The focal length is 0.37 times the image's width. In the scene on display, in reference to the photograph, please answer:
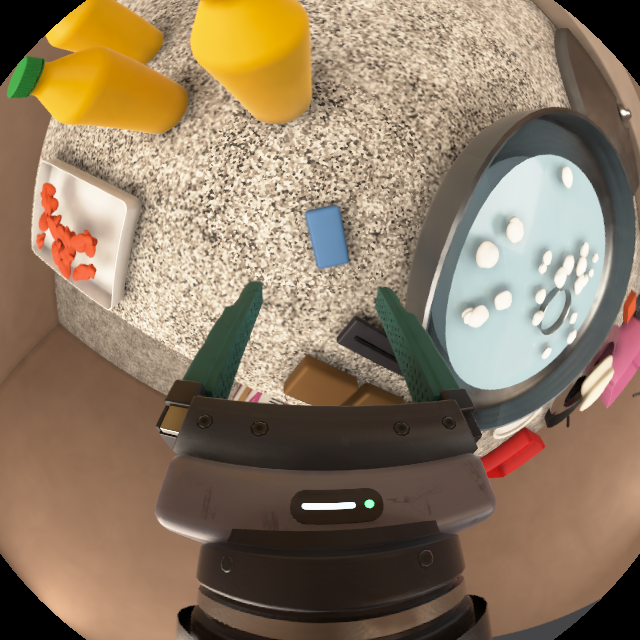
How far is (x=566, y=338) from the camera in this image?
14.34 inches

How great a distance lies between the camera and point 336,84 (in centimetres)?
21.9

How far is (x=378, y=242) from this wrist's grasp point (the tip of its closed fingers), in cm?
22.8

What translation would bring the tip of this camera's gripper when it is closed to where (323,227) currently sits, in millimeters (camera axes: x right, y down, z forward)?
(5, -111, 149)

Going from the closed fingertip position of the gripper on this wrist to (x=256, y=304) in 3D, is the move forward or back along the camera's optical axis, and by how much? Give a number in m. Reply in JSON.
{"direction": "back", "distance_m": 0.022}

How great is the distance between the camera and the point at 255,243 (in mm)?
347

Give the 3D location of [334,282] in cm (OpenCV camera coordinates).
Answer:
(2.4, -6.1, 38.5)

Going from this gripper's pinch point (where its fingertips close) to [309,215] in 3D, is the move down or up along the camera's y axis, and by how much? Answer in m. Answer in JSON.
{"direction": "up", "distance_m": 0.126}

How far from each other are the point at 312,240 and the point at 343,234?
1.77 inches

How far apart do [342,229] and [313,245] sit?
0.156 ft

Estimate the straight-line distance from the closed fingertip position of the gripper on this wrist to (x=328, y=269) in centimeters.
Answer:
21.5

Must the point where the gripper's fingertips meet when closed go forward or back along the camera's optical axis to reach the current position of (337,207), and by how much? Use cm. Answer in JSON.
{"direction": "forward", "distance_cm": 13.6}

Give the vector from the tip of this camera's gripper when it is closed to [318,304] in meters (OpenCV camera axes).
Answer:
(-0.003, -0.008, 0.238)

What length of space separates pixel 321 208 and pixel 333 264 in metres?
0.09

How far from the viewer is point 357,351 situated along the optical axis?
16.96 inches

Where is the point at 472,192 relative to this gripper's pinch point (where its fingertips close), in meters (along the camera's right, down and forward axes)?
(0.144, -0.102, 0.004)

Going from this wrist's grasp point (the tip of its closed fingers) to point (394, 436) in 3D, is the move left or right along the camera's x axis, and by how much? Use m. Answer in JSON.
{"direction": "right", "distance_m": 0.019}

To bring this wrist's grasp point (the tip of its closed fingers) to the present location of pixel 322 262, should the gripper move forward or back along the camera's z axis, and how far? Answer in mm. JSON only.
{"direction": "forward", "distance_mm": 177}

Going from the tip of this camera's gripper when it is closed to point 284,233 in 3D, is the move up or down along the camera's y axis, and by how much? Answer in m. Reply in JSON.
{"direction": "up", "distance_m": 0.112}

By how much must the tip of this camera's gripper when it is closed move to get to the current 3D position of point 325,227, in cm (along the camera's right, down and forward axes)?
(0.8, -11.1, 15.0)
